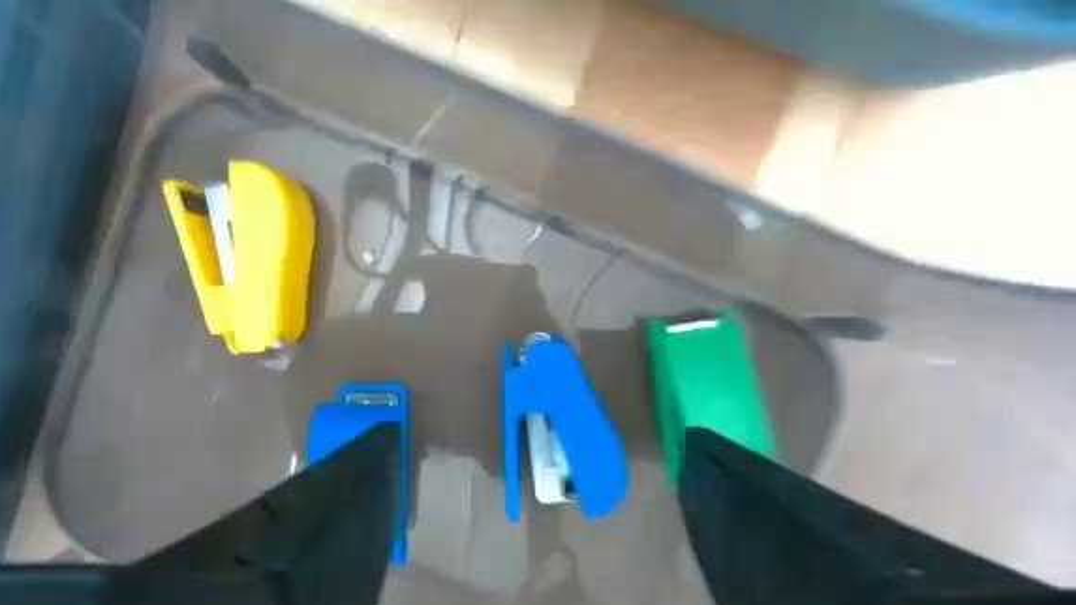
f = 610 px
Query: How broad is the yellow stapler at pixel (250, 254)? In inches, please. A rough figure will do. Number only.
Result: 1
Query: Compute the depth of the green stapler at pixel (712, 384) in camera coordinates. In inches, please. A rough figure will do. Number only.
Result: 5
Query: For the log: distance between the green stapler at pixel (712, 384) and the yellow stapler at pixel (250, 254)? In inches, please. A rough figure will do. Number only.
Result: 4
